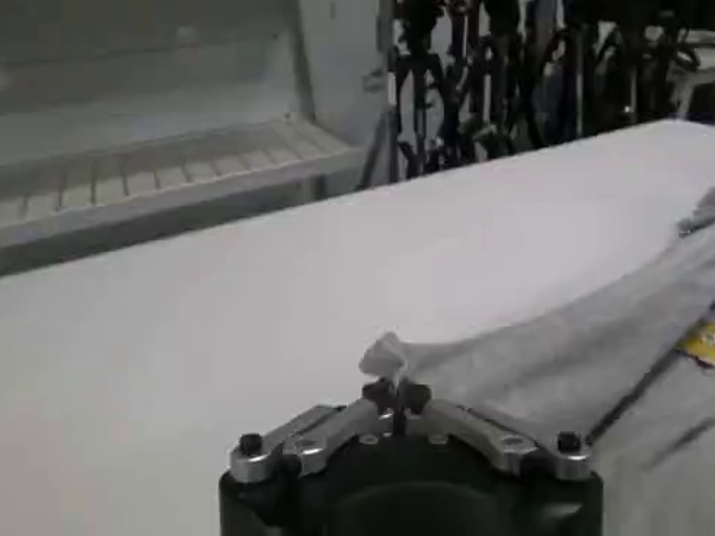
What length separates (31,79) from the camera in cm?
103.8

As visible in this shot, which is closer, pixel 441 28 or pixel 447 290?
pixel 447 290

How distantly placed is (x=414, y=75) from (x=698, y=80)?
3.200ft

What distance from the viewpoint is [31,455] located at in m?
0.30

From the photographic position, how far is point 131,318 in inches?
16.94

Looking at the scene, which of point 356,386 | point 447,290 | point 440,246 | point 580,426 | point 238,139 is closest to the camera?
point 580,426

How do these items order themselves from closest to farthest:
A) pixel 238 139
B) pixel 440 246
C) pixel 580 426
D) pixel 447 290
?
pixel 580 426 → pixel 447 290 → pixel 440 246 → pixel 238 139

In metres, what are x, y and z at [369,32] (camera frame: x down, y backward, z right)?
(-0.636, -1.304, 0.032)

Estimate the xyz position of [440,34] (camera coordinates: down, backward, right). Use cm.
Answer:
(-58.6, -120.6, 20.9)

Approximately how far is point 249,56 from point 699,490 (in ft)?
4.10

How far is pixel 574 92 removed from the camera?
1.39 m

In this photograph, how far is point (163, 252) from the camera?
537mm

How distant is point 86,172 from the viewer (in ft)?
3.36

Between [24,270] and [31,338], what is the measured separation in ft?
2.91

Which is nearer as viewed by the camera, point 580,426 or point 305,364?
point 580,426

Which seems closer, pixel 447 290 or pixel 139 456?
pixel 139 456

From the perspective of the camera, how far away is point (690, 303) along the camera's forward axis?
33.9 cm

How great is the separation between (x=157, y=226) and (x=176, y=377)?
0.98 m

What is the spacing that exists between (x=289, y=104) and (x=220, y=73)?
191 millimetres

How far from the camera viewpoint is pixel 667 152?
0.72 m

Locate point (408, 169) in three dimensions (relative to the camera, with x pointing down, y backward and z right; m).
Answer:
(-0.261, -1.285, 0.137)

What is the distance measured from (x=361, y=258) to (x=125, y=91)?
92.4cm

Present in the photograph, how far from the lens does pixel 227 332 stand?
40.3cm
